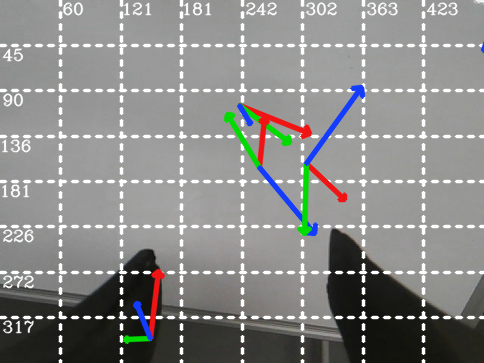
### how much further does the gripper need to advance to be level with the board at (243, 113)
Something like 0.196 metres.

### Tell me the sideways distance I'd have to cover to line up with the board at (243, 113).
0.002 metres left, roughly.

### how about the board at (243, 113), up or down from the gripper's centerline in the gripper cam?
Up from the camera's view.

